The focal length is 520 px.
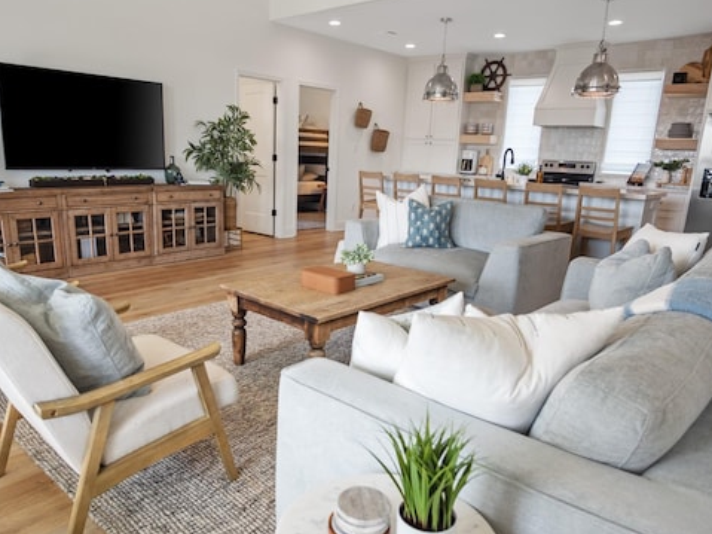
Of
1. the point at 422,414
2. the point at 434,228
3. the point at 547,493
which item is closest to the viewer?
the point at 547,493

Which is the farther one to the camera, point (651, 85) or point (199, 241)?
point (651, 85)

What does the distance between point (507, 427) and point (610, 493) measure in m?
0.28

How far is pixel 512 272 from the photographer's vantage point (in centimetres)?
352

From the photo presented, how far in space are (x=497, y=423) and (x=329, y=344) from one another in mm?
2252

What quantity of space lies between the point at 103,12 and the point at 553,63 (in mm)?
5876

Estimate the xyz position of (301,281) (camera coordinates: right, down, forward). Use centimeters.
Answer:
(-32, 9, 302)

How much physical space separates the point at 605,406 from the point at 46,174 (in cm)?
525

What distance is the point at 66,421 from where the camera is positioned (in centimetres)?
145

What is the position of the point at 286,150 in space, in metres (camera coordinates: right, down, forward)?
(-0.97, -1.58, 7.19)

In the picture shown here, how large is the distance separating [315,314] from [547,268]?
210 cm

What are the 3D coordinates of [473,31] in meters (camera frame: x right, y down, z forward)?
(1.47, -2.96, 6.80)

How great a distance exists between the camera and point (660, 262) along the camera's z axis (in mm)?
2235

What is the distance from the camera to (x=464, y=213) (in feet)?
14.1

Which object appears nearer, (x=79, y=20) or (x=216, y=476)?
(x=216, y=476)

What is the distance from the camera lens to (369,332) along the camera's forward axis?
1.41 meters

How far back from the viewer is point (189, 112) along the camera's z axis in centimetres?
591

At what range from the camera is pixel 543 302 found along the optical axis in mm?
3944

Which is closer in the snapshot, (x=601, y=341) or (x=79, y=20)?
(x=601, y=341)

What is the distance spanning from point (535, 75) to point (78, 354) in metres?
7.91

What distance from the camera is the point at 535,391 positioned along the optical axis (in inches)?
45.7

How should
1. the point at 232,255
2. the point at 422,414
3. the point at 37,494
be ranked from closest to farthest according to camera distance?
the point at 422,414, the point at 37,494, the point at 232,255

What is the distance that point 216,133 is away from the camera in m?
5.98
